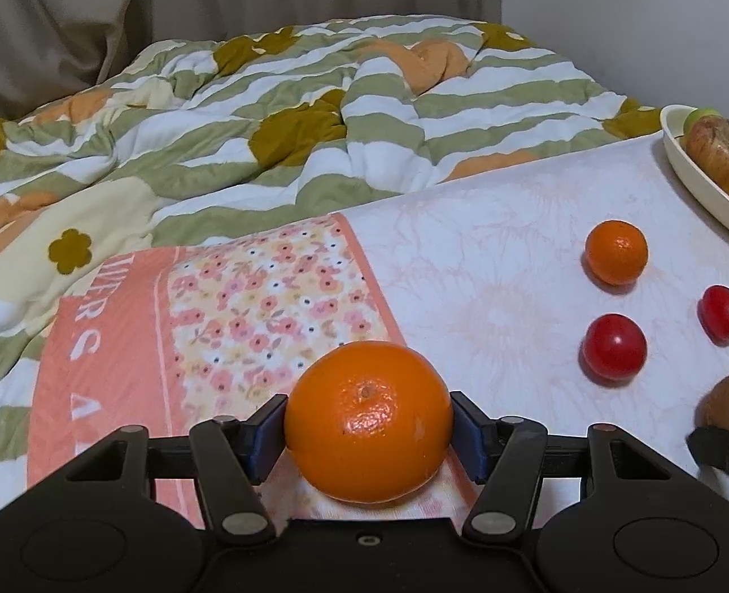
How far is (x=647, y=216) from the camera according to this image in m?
0.25

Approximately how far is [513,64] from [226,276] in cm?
85.5

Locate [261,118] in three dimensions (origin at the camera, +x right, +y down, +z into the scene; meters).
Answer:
(-0.178, -0.307, 0.672)

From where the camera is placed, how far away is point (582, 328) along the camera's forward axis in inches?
7.72

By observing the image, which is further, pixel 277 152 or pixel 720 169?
pixel 277 152

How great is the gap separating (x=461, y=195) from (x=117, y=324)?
0.712ft

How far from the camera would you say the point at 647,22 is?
669mm

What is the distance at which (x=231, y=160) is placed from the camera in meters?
0.58

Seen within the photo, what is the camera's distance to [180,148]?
610 millimetres

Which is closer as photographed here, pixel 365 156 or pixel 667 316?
pixel 667 316

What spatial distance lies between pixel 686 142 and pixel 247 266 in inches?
13.36

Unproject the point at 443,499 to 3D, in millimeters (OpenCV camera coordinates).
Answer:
(31, 80, 151)

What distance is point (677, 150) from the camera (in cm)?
24.8

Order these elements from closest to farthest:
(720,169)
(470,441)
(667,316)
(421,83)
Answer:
(470,441)
(667,316)
(720,169)
(421,83)

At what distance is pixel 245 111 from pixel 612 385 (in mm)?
716

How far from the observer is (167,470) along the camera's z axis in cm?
9.6

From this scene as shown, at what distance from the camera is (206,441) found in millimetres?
93
